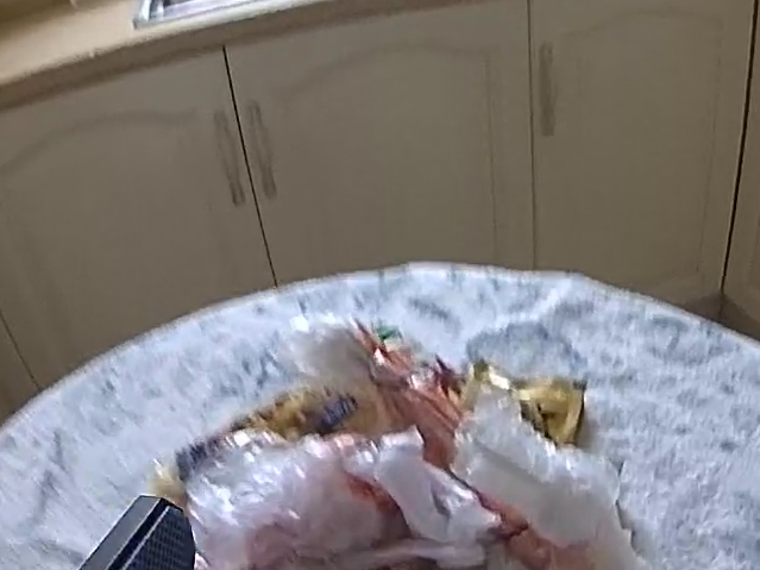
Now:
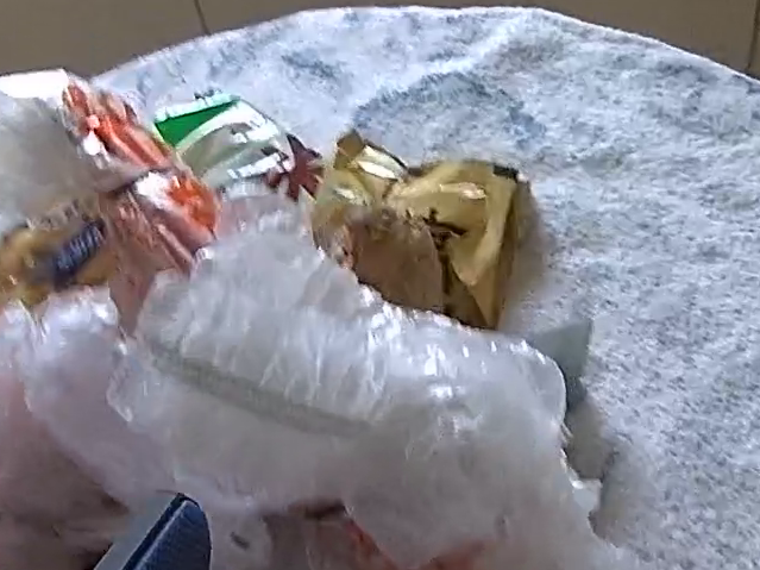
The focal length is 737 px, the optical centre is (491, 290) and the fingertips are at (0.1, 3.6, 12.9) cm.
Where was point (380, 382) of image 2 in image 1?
[553, 468]
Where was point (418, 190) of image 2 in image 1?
[530, 393]
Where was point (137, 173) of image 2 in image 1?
[408, 375]
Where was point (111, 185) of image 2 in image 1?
[392, 379]
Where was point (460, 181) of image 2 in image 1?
[554, 389]
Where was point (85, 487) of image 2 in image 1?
[372, 532]
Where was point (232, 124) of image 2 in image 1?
[400, 347]
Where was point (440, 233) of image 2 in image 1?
[543, 416]
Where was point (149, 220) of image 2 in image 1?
[419, 399]
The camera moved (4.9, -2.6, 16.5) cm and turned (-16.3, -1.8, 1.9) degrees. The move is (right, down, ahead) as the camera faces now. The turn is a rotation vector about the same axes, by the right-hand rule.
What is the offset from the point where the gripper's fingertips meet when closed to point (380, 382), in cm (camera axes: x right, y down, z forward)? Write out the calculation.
Match in image 1: (553, 468)
Lens distortion: small
Without the rotation = (553, 468) rotated by (16.3, 1.8, -1.9) degrees = (577, 253)
Disparity in x = 577 - 380 = 197 px
Pixels from centre = 577 - 491 = 86 px
Depth = (focal length × move right - pixels from centre × move ahead) / disparity = (737 × 4.9 - 86 × 16.5) / 197 = (3611.3 - 1419) / 197 = 2192.3 / 197 = 11.1 cm
Right of the camera = (x - centre x) × depth / focal length = (380 - 491) × 11.1 / 737 = -1.7 cm
Down from the camera = (y - centre y) × depth / focal length = (382 - 290) × 11.1 / 737 = 1.4 cm
From the fingertips = (right, down, depth) - fingertips = (-1.7, 1.4, 11.1) - (0.1, 3.6, 12.9) = (-1.8, -2.2, -1.8) cm
If I closed now, would that point be between the fingertips? no
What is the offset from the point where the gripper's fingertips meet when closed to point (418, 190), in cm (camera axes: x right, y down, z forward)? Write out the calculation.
Match in image 1: (530, 393)
Lens distortion: small
Without the rotation = (530, 393) rotated by (16.3, 1.8, -1.9) degrees = (553, 180)
Disparity in x = 553 - 418 = 135 px
Pixels from centre = 553 - 491 = 62 px
Depth = (focal length × move right - pixels from centre × move ahead) / disparity = (737 × 4.9 - 62 × 16.5) / 135 = (3611.3 - 1023) / 135 = 2588.3 / 135 = 19.2 cm
Right of the camera = (x - centre x) × depth / focal length = (418 - 491) × 19.2 / 737 = -1.9 cm
Down from the camera = (y - centre y) × depth / focal length = (190 - 290) × 19.2 / 737 = -2.6 cm
From the fingertips = (right, down, depth) - fingertips = (-1.9, -2.6, 19.2) - (0.1, 3.6, 12.9) = (-2.0, -6.2, 6.3) cm
If I closed now, would that point be between the fingertips? no
